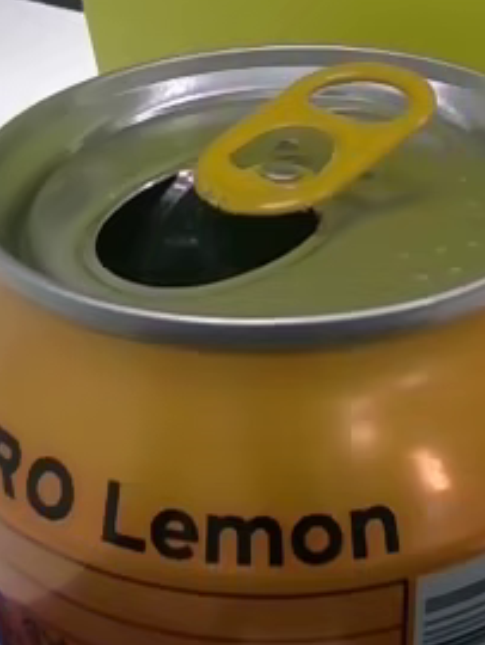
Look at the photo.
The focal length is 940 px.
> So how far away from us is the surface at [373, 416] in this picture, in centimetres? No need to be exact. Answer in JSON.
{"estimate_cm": 7}
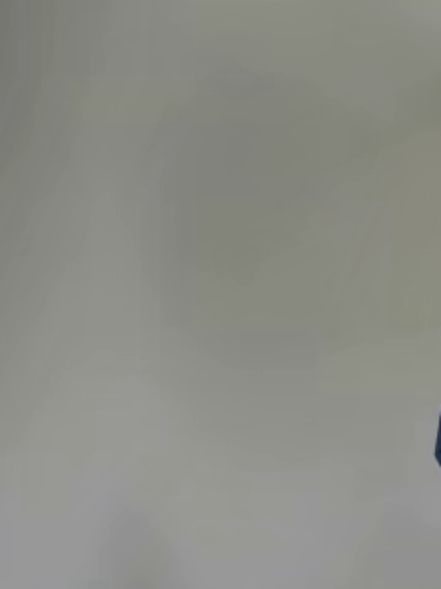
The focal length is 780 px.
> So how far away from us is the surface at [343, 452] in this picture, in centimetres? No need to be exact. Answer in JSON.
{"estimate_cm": 34}
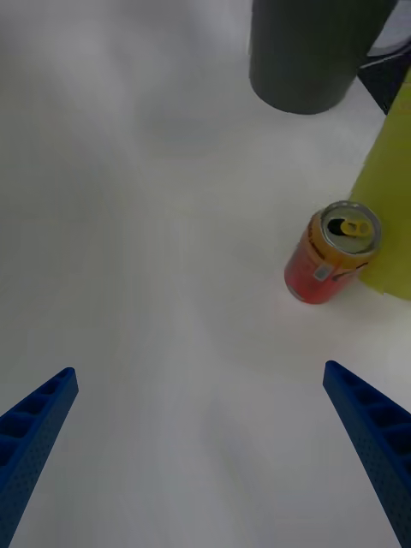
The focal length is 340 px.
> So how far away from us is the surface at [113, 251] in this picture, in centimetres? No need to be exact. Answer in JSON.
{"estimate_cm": 40}
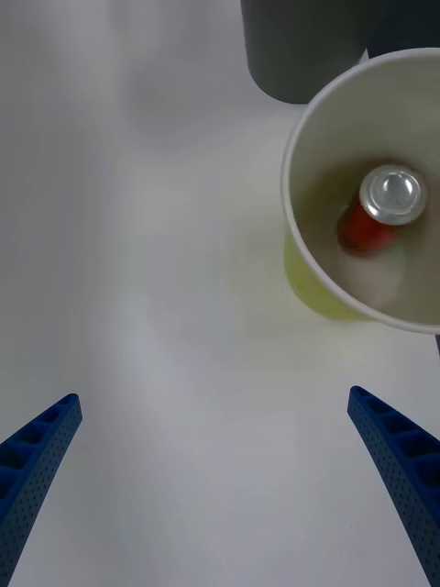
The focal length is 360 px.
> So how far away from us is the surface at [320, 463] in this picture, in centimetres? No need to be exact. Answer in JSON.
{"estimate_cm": 44}
